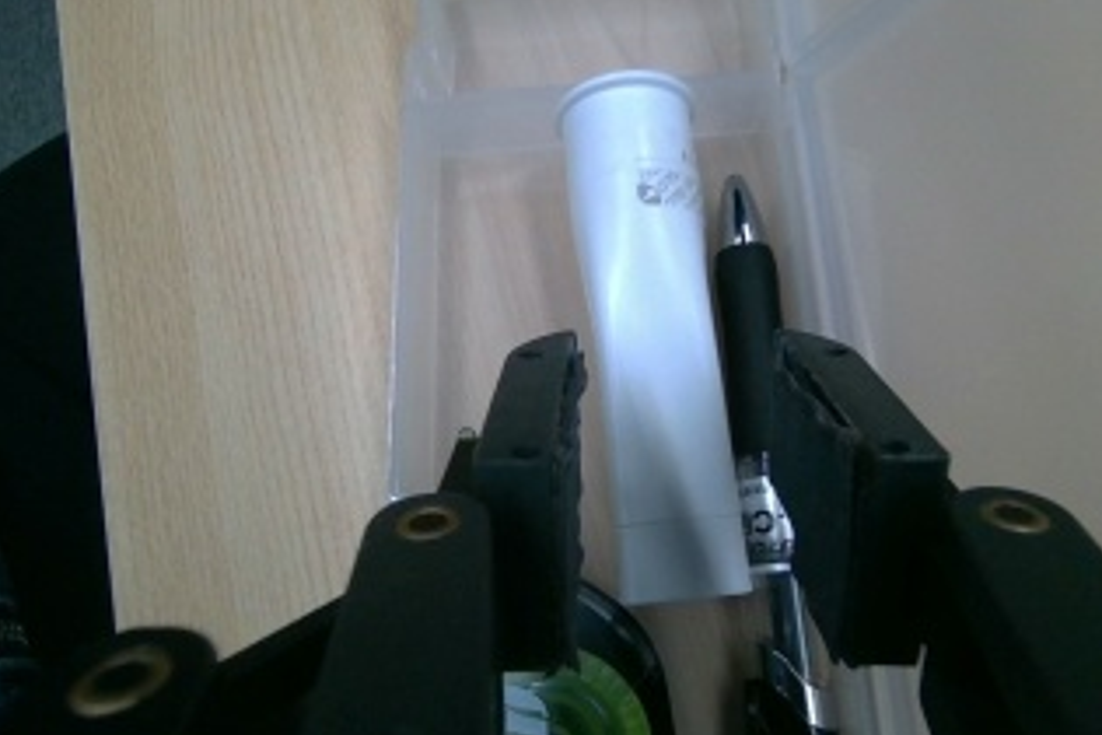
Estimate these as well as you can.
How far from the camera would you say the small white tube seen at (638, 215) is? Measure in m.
0.127 m
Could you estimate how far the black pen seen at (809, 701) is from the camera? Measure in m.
0.117 m
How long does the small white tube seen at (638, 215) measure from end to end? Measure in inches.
3.5 in
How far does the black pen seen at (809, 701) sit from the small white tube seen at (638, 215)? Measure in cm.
8.2 cm
